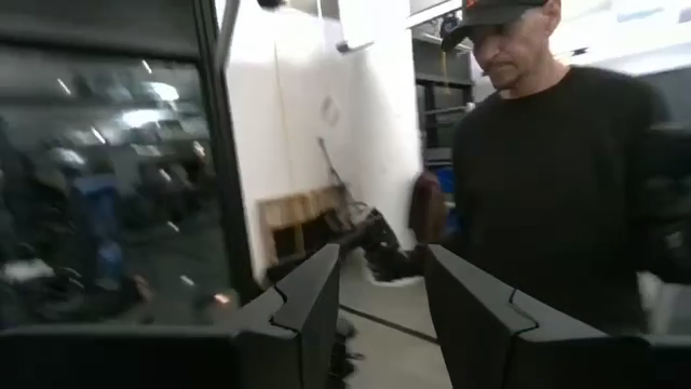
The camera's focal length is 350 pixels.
Where along the depth axis is point <315, 327>, counting from the camera? Answer in meters.

about 0.07 m

Where along the depth axis is point <409, 312>, counting from the camera? Answer in meters.

about 2.72 m

Where along the depth axis is point <255, 72>, counting from the camera? Answer in meters.

about 3.38 m

